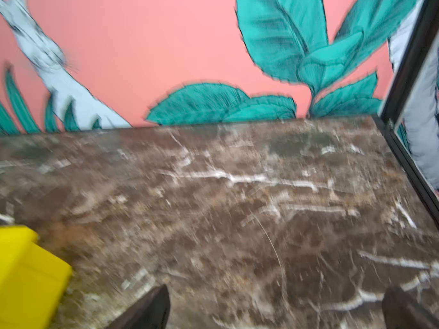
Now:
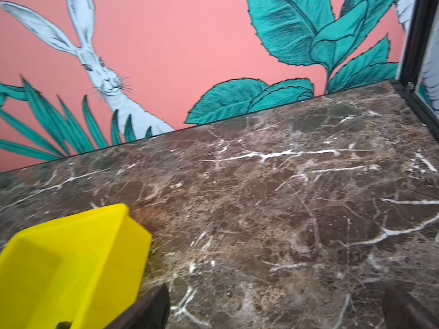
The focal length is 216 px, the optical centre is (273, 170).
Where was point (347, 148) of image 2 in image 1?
[326, 185]
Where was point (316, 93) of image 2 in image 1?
[298, 115]
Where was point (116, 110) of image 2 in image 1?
[54, 90]
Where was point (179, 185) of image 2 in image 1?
[123, 201]
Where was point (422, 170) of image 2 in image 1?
[401, 224]
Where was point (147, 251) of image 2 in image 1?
[60, 291]
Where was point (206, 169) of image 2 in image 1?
[161, 184]
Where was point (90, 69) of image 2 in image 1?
[21, 33]
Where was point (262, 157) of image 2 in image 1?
[231, 181]
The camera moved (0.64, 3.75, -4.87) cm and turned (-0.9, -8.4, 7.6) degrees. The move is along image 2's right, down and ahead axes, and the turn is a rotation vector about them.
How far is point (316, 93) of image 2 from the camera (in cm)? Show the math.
Same point in image 1: (298, 115)
Lens distortion: small, but non-square pixels can throw off triangulation
Estimated depth ~ 51.9 cm
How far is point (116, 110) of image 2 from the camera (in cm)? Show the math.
Same point in image 1: (54, 90)
Lens distortion: small, but non-square pixels can throw off triangulation
Estimated depth ~ 52.5 cm
